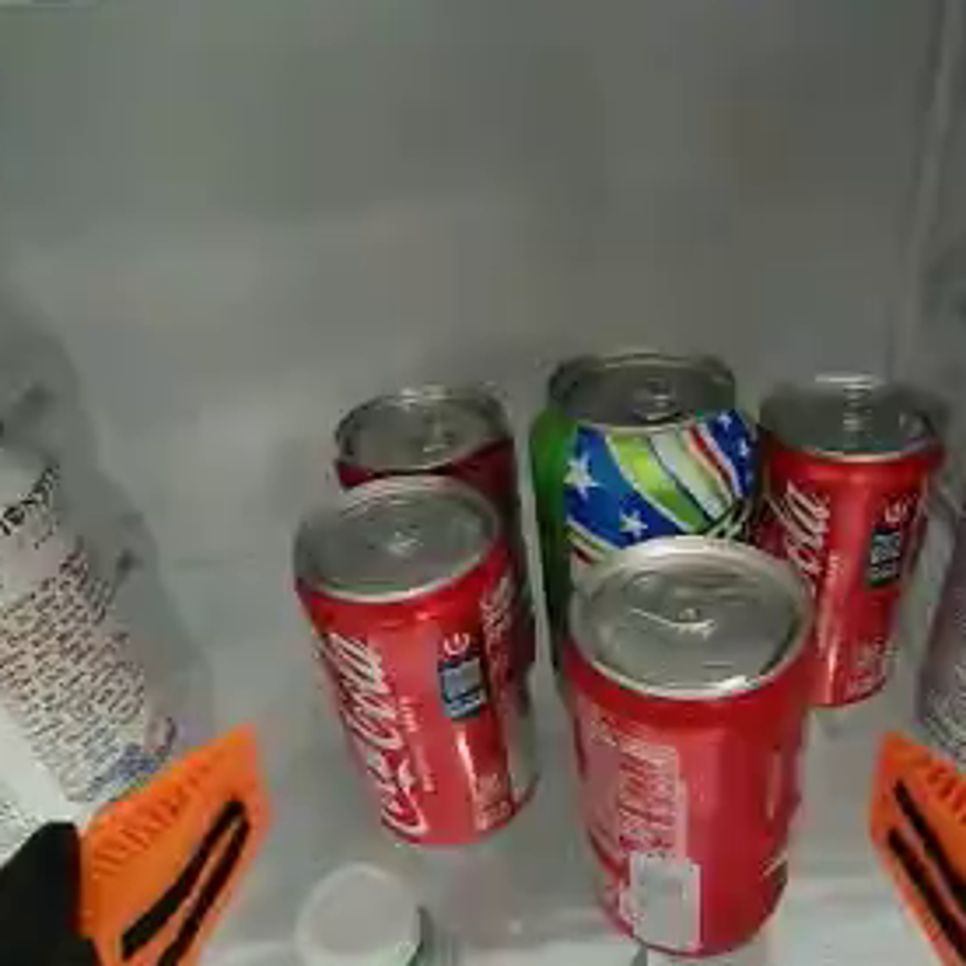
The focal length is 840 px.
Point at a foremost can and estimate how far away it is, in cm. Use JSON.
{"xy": [694, 775], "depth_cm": 18.1}
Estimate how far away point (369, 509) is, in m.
0.23
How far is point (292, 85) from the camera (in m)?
0.31
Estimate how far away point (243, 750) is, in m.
0.17
